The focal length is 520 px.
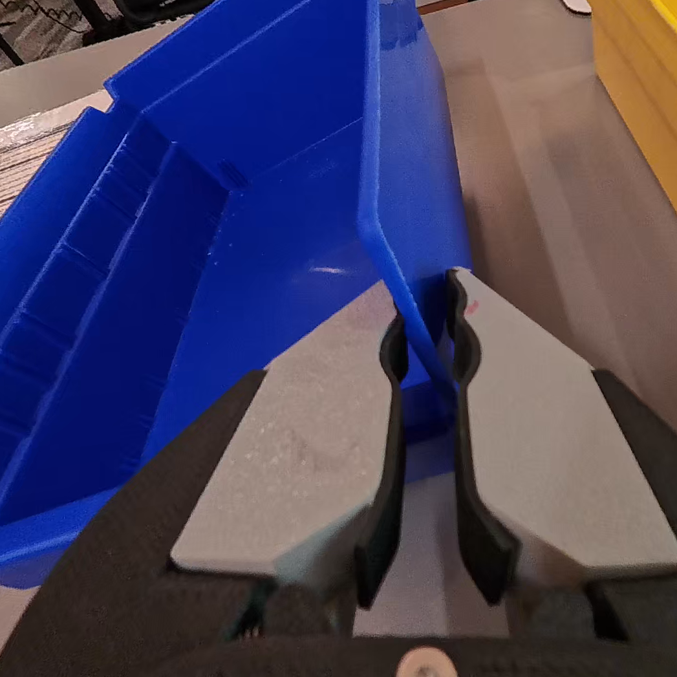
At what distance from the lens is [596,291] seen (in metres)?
0.252

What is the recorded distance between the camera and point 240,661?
0.055 m

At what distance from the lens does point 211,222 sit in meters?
0.362

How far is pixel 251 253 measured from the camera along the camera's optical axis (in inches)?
12.59

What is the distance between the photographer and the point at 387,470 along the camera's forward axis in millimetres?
76

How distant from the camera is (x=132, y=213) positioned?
0.316 metres

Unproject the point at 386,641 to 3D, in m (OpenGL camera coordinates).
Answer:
(0.006, -0.030, -0.054)

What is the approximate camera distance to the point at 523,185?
315 millimetres

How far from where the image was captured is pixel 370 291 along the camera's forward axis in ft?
0.389

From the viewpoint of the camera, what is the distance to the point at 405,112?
157 millimetres
